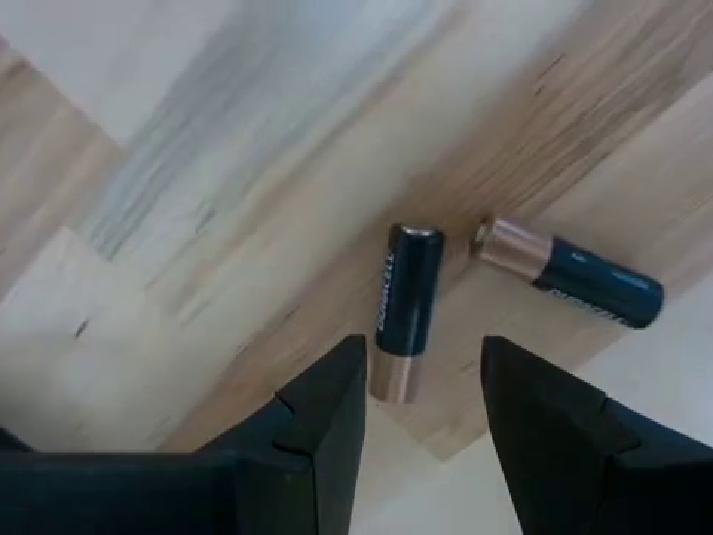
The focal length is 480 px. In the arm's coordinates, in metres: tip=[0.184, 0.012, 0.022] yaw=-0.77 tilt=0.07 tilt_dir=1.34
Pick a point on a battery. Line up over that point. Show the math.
Battery: at (416, 242)
Spot straight below the gripper: (424, 327)
Error right in the picture ≈ -0.002 m
Error up in the picture ≈ 0.023 m
Picture right, in the arm's axes = (cos(yaw), sin(yaw)) = (cos(-0.77), sin(-0.77)) = (0.718, -0.696)
Picture up, in the arm's axes = (-sin(yaw), cos(yaw)) = (0.696, 0.718)
Move = error right · picture right + error up · picture up = -0.002 · (0.718, -0.696) + 0.023 · (0.696, 0.718) = (0.015, 0.018) m
Goal = tip + move = (0.184, 0.012) + (0.015, 0.018) = (0.199, 0.030) m
Distance to move = √(0.015² + 0.018²) = 0.023 m
Lined up already (within 0.02 m)? 0.023 ≥ 0.02, so no
